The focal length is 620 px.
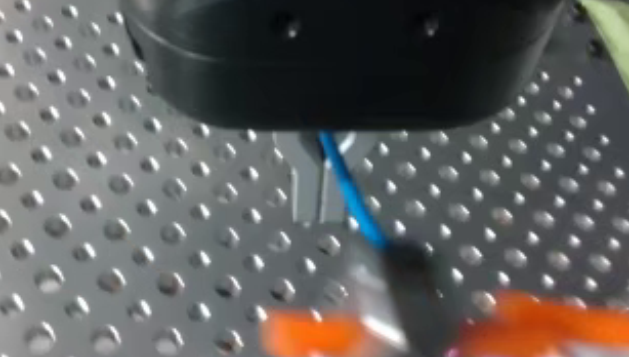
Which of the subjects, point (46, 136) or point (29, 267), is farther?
point (46, 136)

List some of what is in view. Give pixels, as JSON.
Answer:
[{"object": "blue cable", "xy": [351, 193]}]

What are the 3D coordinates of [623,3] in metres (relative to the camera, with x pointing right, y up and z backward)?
(0.192, 0.109, -0.403)

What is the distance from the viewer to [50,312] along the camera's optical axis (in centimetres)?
19.8

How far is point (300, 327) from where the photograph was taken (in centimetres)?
21.9

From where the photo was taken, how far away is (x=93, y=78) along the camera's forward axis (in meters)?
0.258

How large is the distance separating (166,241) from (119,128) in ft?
0.180

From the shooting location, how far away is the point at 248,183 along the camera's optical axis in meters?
0.249

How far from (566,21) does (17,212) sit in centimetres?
31.4

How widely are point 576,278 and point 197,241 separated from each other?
0.156 metres

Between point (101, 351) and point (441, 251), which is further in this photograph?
point (441, 251)

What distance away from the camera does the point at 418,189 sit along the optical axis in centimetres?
27.0

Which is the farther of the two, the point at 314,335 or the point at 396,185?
the point at 396,185

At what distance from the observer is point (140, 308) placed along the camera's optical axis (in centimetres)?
20.8

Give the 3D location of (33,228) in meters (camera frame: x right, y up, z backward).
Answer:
(-0.098, -0.018, -0.213)

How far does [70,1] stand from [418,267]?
0.195 m

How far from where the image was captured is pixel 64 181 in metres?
0.228

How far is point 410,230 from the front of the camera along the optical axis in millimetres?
257
